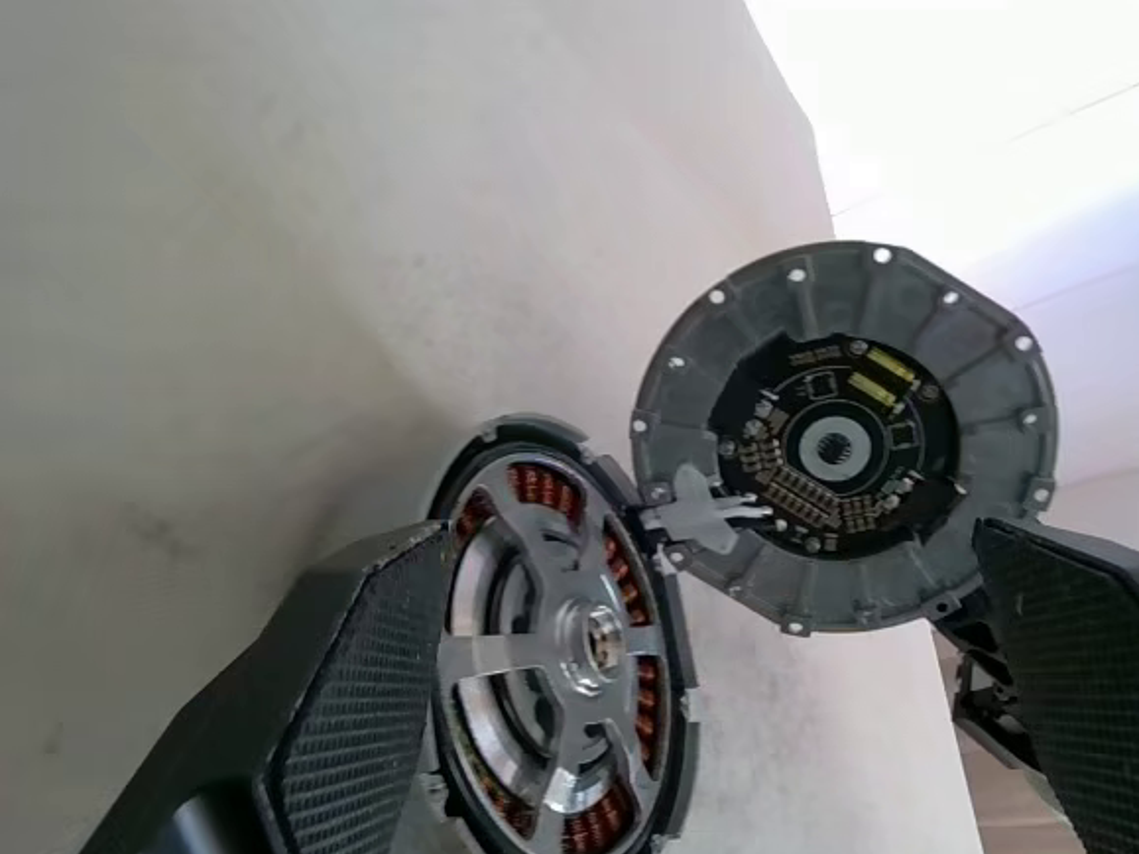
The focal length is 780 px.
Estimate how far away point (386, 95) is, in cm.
19.3
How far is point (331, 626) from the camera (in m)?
0.072
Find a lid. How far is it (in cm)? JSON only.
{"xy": [846, 392], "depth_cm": 15.5}
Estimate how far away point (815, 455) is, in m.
0.162
